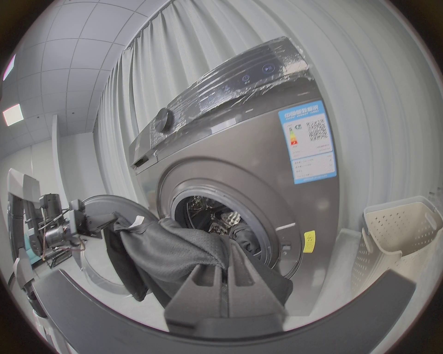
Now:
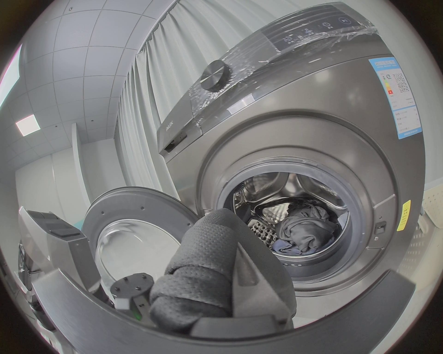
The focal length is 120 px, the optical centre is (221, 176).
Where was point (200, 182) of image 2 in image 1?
[159, 194]
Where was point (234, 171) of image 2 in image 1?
[179, 190]
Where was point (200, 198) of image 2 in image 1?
[160, 206]
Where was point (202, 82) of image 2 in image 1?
[156, 124]
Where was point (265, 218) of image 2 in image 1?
[224, 221]
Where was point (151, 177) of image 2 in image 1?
[126, 177]
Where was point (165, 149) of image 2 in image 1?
[135, 164]
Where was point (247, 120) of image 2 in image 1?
[183, 159]
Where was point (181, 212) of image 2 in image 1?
[145, 217]
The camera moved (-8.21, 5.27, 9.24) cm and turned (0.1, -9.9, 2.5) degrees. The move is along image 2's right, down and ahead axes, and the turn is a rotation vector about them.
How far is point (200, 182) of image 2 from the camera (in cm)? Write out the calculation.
Same point in image 1: (159, 194)
Lens distortion: too large to triangulate
Depth ≈ 30.5 cm
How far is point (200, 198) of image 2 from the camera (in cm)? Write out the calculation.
Same point in image 1: (160, 206)
Lens distortion: too large to triangulate
Depth ≈ 33.0 cm
